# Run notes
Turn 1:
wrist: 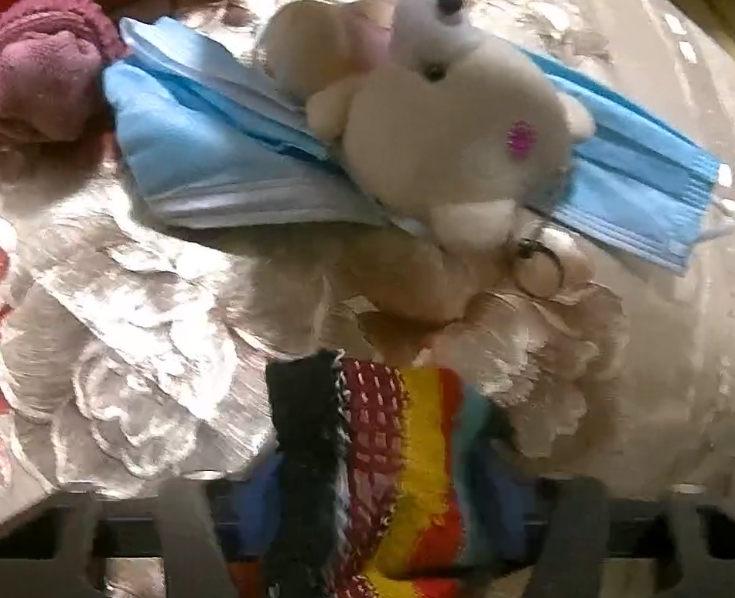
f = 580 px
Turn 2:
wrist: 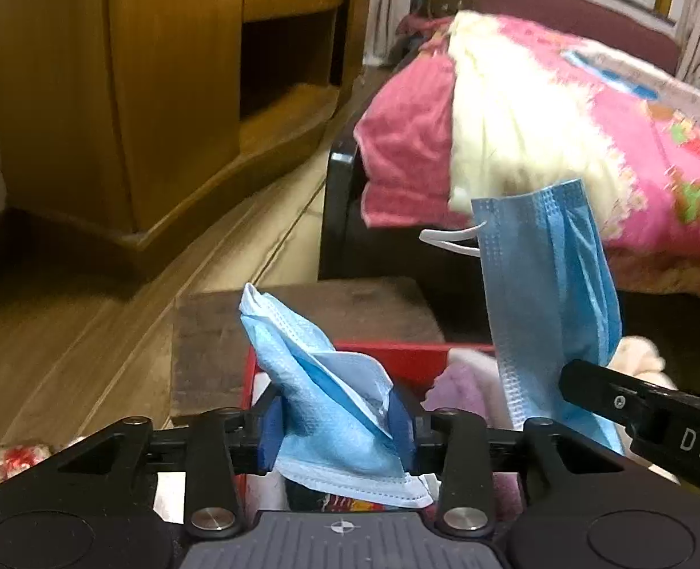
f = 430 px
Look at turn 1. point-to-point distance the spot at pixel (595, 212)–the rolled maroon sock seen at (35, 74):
19.8 cm.
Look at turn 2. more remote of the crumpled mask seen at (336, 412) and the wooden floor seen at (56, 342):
The wooden floor.
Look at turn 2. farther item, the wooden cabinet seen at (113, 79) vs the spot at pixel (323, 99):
The spot at pixel (323, 99).
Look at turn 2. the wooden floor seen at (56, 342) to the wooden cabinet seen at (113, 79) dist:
46.3 cm.
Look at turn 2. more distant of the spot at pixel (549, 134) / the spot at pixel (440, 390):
The spot at pixel (549, 134).
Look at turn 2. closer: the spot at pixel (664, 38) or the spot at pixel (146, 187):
The spot at pixel (146, 187).
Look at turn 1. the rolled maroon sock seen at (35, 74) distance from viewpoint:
14.8 cm.
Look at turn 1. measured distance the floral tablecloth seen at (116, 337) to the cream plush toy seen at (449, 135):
11.6 cm.
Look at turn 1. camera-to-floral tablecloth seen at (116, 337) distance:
16.4 cm.
